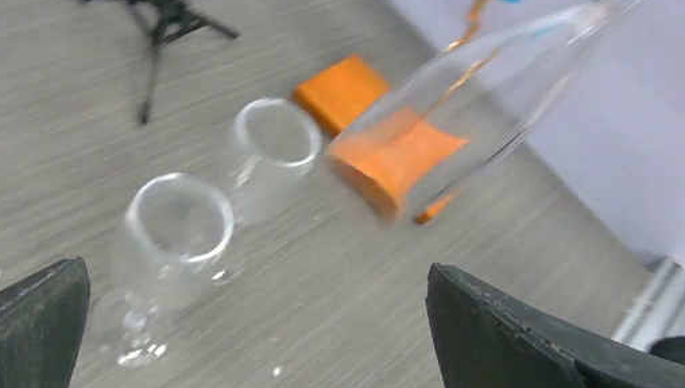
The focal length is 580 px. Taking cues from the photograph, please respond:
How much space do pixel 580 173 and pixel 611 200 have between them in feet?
0.177

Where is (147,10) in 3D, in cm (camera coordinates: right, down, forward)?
(-22.9, -21.7, 66.1)

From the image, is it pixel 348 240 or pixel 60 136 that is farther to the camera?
pixel 348 240

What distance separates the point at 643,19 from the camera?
74.3cm

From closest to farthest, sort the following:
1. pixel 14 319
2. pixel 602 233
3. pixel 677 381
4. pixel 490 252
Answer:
pixel 677 381, pixel 14 319, pixel 490 252, pixel 602 233

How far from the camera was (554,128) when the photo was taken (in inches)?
33.89

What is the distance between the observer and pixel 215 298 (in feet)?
1.646

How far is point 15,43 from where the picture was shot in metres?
0.552

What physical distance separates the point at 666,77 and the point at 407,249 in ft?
1.292

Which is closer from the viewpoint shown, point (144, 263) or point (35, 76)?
point (144, 263)

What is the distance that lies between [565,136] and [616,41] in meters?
0.143

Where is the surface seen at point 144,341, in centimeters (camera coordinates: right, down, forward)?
(-16.0, 12.0, 45.3)

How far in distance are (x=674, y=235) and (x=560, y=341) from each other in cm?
82.7

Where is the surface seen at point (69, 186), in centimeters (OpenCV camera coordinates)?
(-24.6, -0.7, 49.6)

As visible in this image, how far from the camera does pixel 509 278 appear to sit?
26.72 inches

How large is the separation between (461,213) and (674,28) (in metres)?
0.327

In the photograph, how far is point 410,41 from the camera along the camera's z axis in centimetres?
85.9

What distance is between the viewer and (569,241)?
2.501 ft

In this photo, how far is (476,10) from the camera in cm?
55.2

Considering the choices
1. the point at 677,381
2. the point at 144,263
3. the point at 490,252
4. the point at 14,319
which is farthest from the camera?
the point at 490,252

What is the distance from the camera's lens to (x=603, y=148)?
83.2 centimetres

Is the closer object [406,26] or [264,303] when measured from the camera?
[264,303]

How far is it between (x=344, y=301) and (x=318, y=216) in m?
0.094
